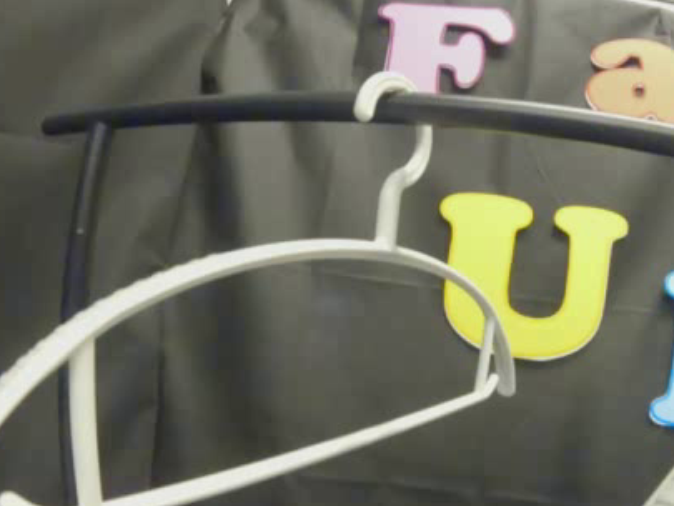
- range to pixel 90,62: 80 centimetres.
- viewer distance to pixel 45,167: 73 centimetres.
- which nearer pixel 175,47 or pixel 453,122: Pixel 453,122.
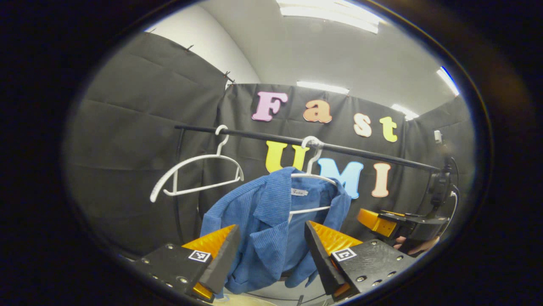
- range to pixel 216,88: 108 centimetres.
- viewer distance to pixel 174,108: 73 centimetres.
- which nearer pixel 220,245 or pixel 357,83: Pixel 220,245.
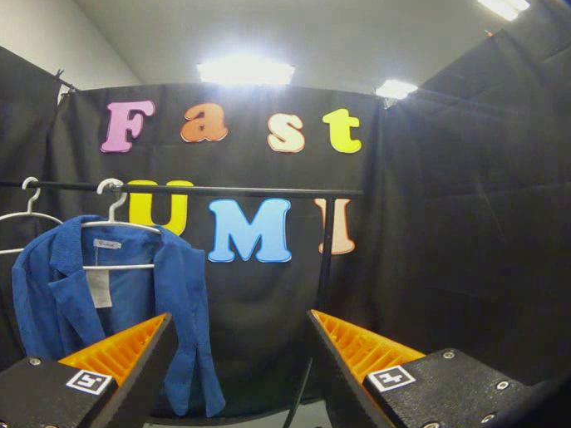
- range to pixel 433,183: 92 centimetres.
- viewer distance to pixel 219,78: 282 centimetres.
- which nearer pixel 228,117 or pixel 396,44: Pixel 228,117.
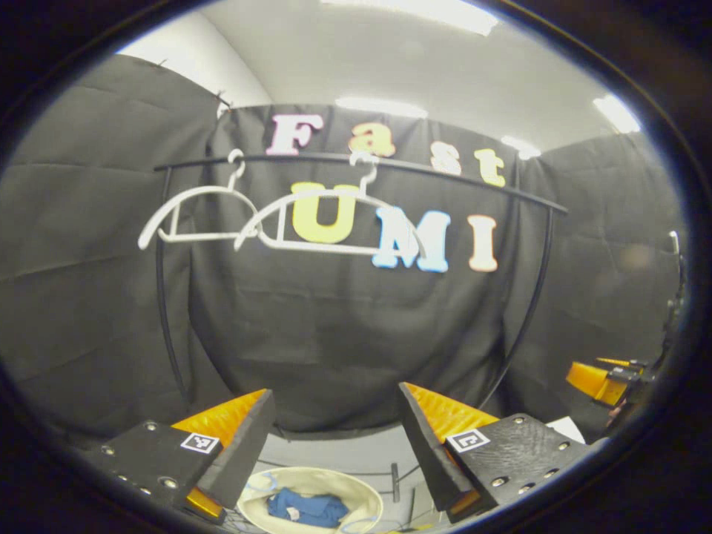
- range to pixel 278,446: 83 centimetres.
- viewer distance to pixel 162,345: 71 centimetres.
